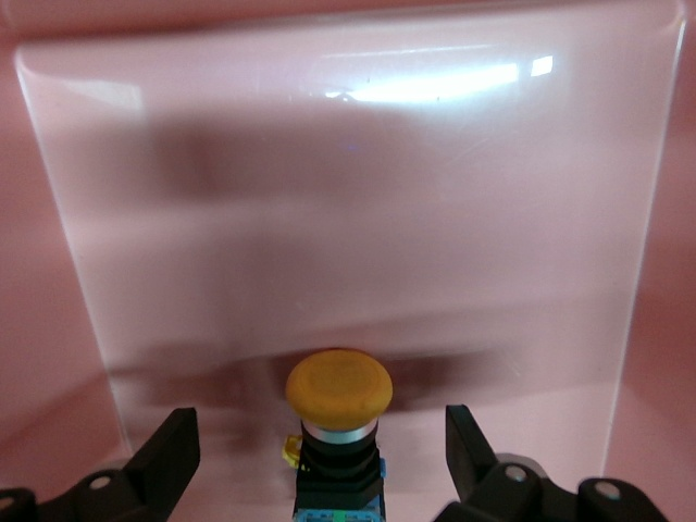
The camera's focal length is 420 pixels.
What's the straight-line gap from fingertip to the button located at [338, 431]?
0.6 inches.
